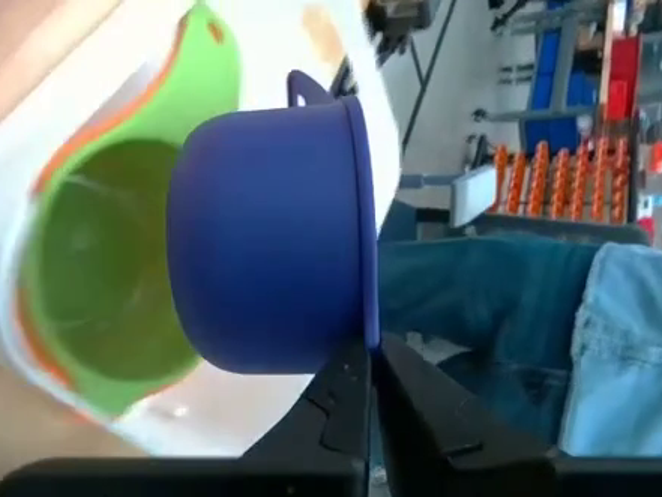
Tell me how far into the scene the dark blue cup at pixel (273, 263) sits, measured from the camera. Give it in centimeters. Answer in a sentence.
The distance between the camera and the dark blue cup at pixel (273, 263) comes out to 10.7cm.
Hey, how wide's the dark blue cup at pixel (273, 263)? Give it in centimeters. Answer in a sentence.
Measured across, the dark blue cup at pixel (273, 263) comes to 4.8cm.
